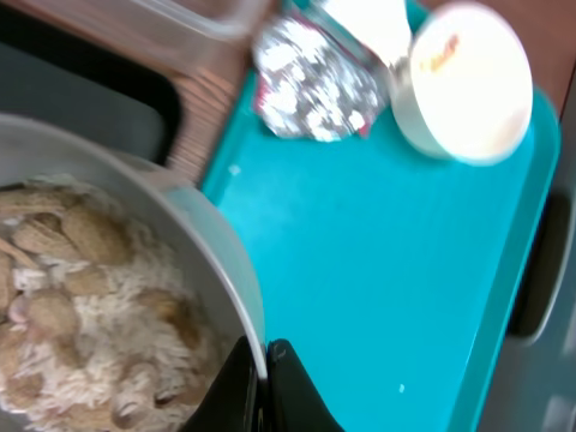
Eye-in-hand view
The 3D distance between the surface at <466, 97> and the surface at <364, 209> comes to 0.14 m.
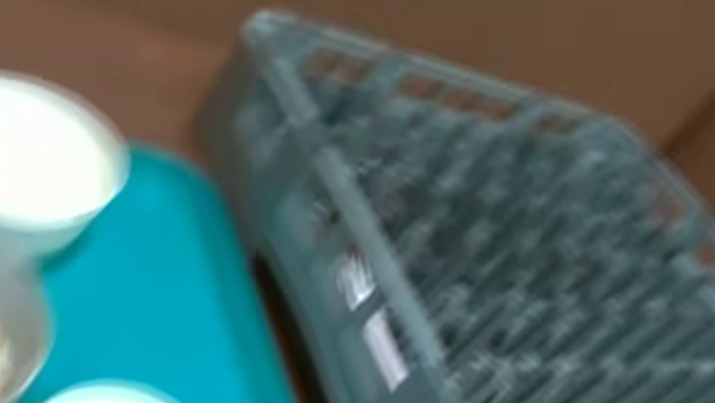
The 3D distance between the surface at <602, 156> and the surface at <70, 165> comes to 0.60 m.
